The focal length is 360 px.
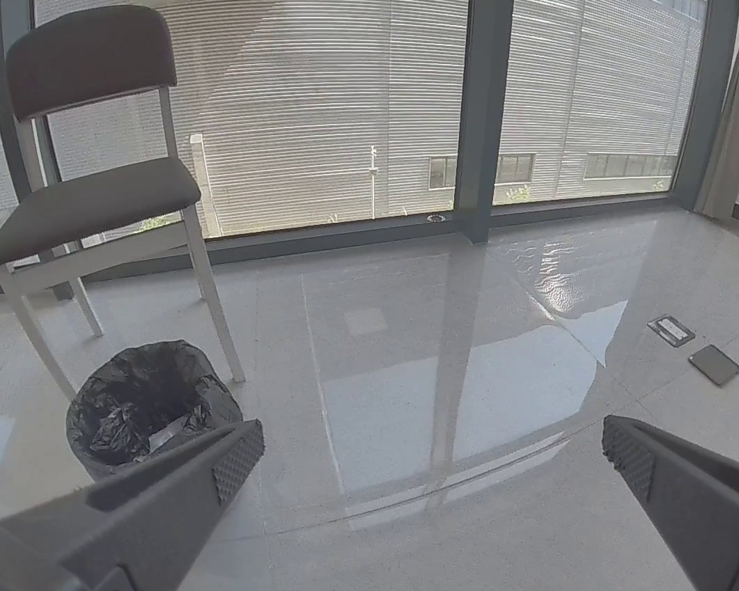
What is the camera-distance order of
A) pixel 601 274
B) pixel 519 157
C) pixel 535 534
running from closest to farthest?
pixel 535 534 → pixel 601 274 → pixel 519 157

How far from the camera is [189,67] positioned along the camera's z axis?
90.6 cm

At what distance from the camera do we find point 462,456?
638 mm

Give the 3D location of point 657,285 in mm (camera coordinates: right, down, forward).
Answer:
(990, -8, 1007)

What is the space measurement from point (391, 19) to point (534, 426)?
120.6 cm

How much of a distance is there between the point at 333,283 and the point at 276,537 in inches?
28.35

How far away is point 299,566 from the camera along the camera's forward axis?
0.500m

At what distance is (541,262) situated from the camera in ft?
3.823

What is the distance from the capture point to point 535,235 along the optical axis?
1328 mm

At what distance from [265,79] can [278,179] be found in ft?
1.079

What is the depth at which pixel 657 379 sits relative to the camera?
27.87 inches

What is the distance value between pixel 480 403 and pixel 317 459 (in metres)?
0.345

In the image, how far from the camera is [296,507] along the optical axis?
0.584m

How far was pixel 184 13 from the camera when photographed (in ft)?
2.648

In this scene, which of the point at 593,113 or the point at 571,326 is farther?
the point at 593,113

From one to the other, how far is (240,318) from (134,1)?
0.971m

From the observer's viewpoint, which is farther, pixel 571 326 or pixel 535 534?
pixel 571 326

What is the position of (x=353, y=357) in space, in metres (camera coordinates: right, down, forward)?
(-0.040, 0.147, 0.863)

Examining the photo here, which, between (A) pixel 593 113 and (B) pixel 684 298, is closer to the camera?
(B) pixel 684 298

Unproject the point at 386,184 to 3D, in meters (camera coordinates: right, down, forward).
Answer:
(0.055, -0.402, 1.270)

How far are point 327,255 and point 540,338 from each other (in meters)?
0.749

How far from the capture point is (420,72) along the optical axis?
105.5 cm

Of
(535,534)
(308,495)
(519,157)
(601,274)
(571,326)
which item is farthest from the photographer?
(519,157)
